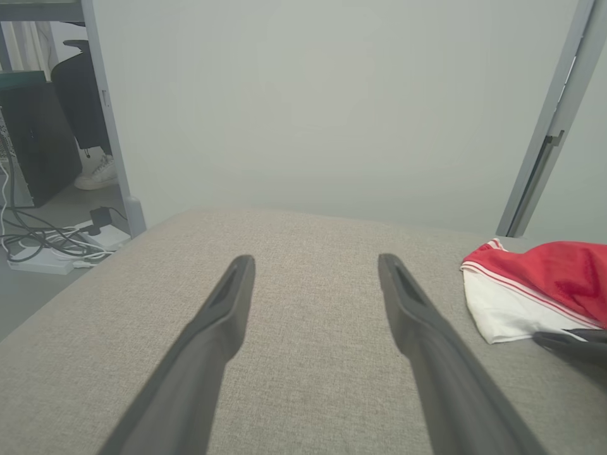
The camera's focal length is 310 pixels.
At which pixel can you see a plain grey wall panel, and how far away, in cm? (322, 95), 67.3cm
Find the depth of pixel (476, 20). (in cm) 57.1cm
